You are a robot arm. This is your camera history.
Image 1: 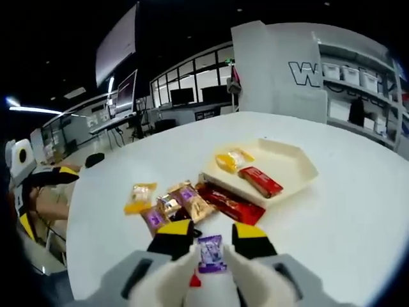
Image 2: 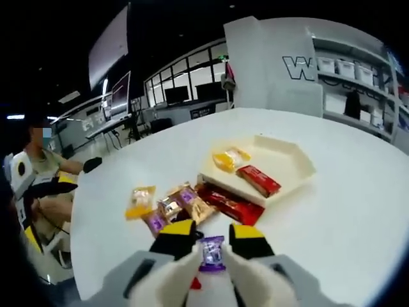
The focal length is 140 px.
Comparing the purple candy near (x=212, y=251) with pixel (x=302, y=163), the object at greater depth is pixel (x=302, y=163).
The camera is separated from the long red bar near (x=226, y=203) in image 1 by 16.9 centimetres.
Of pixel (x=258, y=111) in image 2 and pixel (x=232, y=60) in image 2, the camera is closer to pixel (x=258, y=111) in image 2.
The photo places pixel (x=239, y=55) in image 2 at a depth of 194.5 centimetres.
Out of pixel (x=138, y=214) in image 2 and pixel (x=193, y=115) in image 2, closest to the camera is pixel (x=138, y=214) in image 2.
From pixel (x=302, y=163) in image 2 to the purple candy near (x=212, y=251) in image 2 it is 21.7 centimetres.
